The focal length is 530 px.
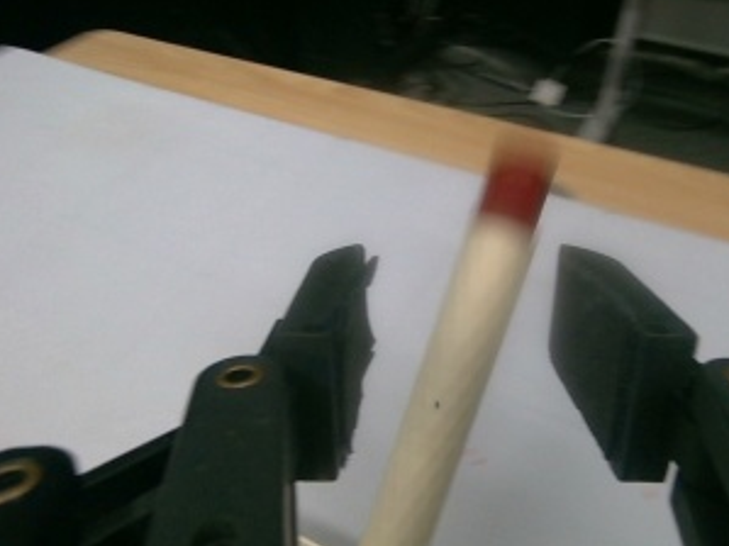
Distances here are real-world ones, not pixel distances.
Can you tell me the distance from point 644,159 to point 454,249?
0.608ft

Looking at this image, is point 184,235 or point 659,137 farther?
point 659,137

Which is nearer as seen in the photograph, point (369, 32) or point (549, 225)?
point (549, 225)

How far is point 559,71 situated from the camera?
1586 millimetres

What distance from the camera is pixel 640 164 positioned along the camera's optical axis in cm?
37.5

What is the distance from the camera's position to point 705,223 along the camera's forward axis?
0.328m

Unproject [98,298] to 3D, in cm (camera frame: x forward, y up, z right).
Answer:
(31.8, -1.5, -15.0)

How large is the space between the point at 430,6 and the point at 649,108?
2.535 feet

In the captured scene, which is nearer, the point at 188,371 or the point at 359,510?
the point at 359,510

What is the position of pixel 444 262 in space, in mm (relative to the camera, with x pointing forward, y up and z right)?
(307, 6, 48)

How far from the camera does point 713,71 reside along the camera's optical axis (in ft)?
5.082

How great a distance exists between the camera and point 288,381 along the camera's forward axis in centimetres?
7.6

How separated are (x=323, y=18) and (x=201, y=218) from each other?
1.216 metres

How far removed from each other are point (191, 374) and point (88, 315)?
0.079 metres

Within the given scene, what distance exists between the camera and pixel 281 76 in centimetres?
50.6

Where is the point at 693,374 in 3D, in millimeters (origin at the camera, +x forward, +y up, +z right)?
(69, -14, 46)

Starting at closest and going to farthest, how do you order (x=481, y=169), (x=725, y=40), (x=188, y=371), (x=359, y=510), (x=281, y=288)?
(x=359, y=510), (x=188, y=371), (x=281, y=288), (x=481, y=169), (x=725, y=40)

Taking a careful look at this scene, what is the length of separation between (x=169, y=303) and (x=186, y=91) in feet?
0.889

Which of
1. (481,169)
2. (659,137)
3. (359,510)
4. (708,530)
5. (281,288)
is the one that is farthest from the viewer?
(659,137)

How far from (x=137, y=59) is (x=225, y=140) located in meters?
0.218

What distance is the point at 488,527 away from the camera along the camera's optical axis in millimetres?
210

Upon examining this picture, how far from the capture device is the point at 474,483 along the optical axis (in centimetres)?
22.2

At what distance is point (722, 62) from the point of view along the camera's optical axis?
1519 millimetres
